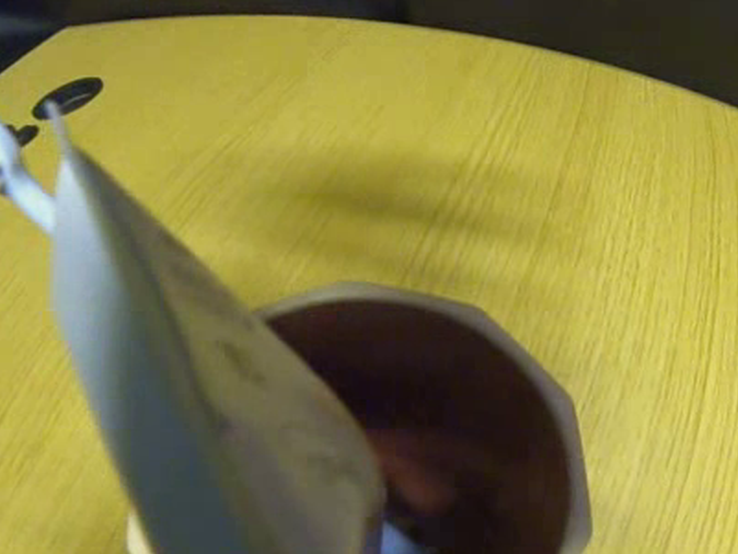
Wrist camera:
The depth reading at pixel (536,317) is twenty-three centimetres.
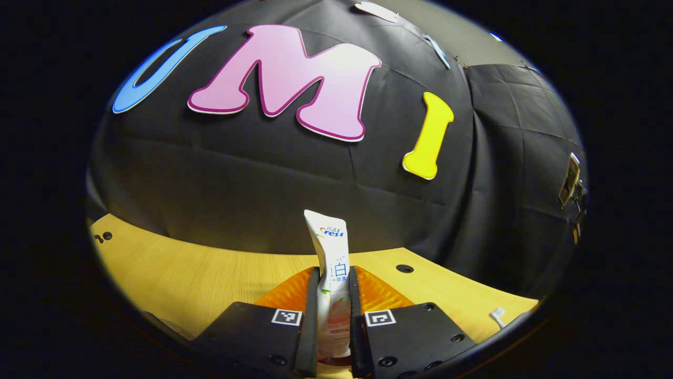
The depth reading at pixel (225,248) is thirty centimetres.
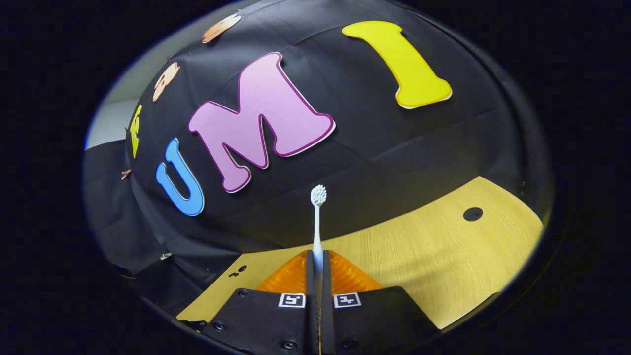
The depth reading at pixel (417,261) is twenty-three centimetres.
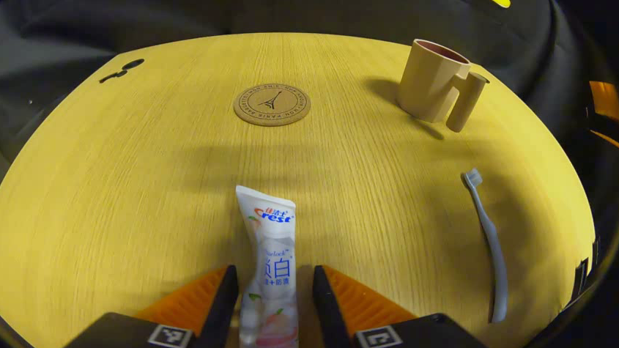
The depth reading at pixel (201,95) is twenty-six centimetres.
